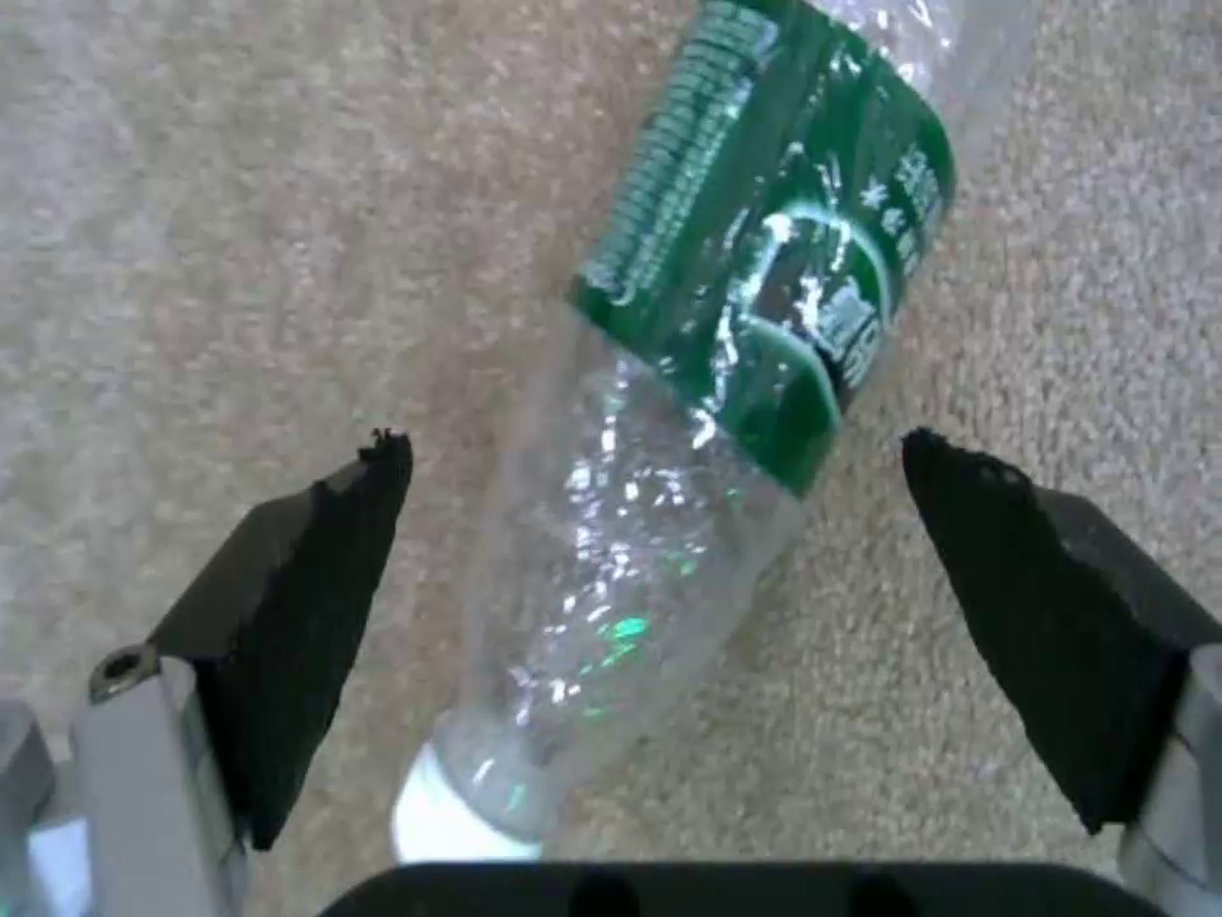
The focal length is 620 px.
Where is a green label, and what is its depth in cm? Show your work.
Pixel: (787, 189)
Edge pixels: (631, 165), (901, 295)
Size in the image = √((901 − 631)² + (295 − 165)²) = 300 px
Physical size ≈ 5.4 cm
Distance from the camera = focal length × physical size / size in the image = 620 × 5.4 / 300 = 11.2 cm
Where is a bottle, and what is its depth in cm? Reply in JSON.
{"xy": [808, 138], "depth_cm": 10.7}
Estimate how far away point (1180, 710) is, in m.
0.072
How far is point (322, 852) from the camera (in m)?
0.163
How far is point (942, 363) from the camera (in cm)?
15.8
